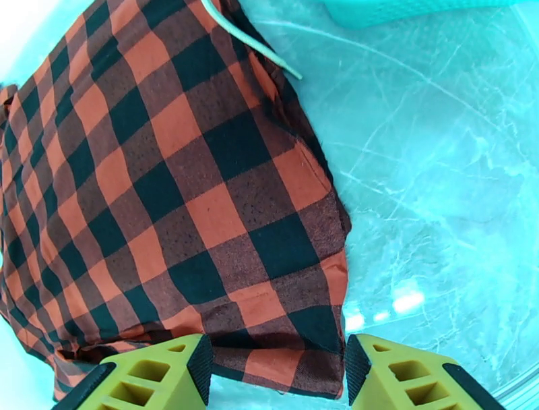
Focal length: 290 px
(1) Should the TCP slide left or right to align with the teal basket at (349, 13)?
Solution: right
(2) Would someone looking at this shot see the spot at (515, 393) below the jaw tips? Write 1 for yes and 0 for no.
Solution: 1
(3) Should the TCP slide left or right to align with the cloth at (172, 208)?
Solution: left
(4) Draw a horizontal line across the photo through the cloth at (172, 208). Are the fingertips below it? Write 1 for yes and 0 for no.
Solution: 1
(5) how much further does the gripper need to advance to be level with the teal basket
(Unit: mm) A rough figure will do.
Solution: around 122 millimetres
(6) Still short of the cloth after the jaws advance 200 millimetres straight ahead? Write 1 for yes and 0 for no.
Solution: 0
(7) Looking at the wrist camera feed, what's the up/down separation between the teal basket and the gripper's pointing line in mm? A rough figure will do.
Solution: 126 millimetres up
